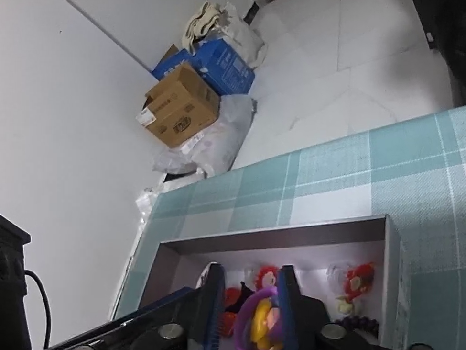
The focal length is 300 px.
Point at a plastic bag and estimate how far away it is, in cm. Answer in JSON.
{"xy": [212, 150], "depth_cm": 105.3}
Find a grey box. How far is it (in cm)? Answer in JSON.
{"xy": [310, 249], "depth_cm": 17.5}
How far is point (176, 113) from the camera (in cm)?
107.4
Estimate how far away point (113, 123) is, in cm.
108.2
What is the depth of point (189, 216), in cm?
34.1
